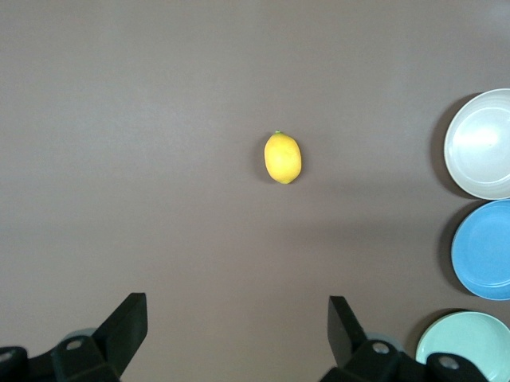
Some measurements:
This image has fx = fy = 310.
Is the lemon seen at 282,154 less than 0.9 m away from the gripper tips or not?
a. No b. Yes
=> b. Yes
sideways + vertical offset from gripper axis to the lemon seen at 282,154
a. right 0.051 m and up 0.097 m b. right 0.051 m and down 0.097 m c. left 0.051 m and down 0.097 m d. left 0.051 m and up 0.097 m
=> a. right 0.051 m and up 0.097 m
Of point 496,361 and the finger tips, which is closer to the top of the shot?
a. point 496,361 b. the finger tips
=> b. the finger tips
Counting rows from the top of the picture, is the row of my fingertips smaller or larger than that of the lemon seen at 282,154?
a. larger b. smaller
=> a. larger
